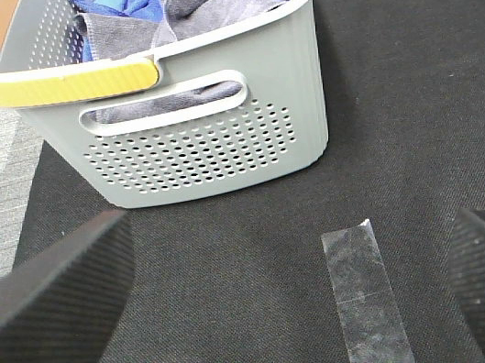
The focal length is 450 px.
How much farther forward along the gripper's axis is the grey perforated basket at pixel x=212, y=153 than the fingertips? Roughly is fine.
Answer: 24cm.
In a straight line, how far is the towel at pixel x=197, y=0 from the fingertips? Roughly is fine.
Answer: 38cm.
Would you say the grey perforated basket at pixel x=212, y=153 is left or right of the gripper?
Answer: Left.
